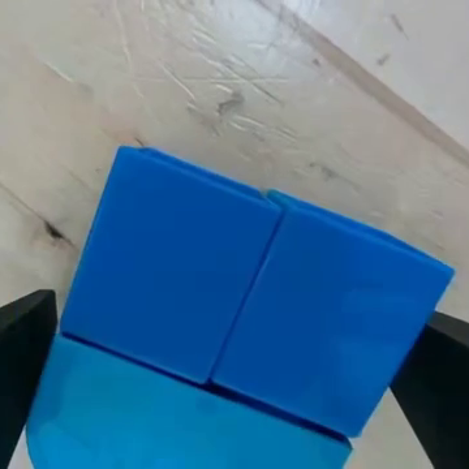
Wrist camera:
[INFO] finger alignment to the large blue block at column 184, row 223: 0.01 m to the left, 0.03 m up.
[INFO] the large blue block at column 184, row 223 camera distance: 0.08 m.
